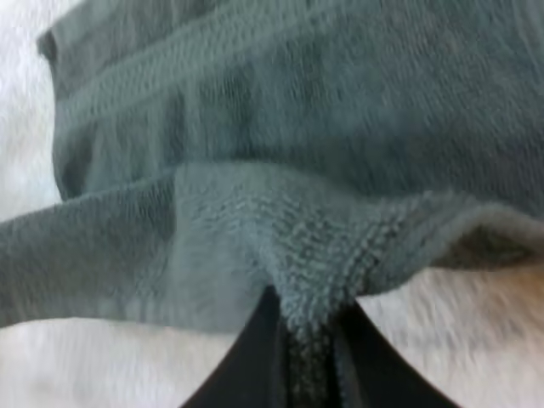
<question>What's the range from the camera to the spot at (453, 127) (m)?</question>
<answer>0.125 m.</answer>
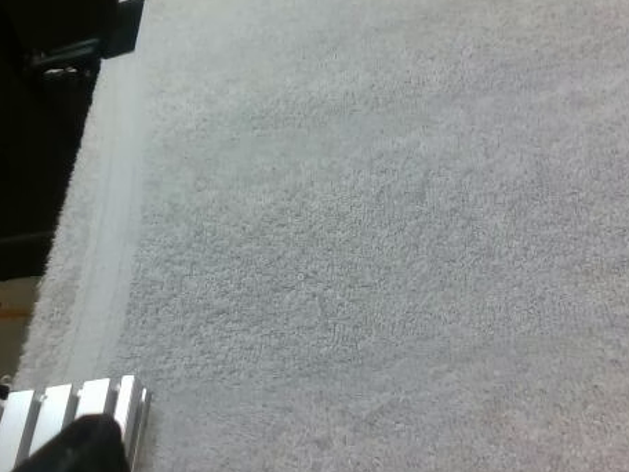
<question>What's the range from the camera to the spot at (185, 389) (m)?</question>
<answer>0.390 m.</answer>
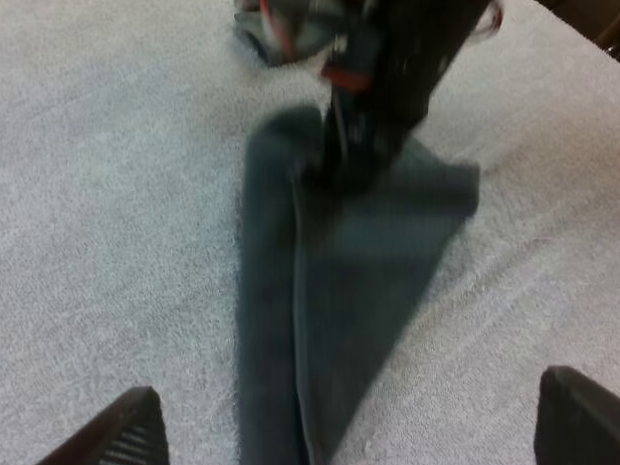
<question>What's the range from the camera to the spot at (131, 275) (m)?</question>
<answer>0.395 m.</answer>
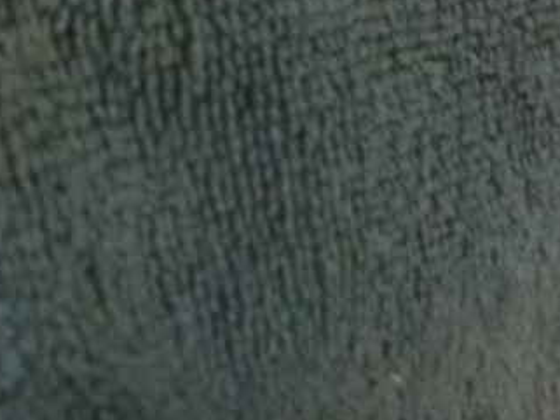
<question>What's the range from the camera to the spot at (13, 379) (m)?</question>
<answer>0.078 m.</answer>
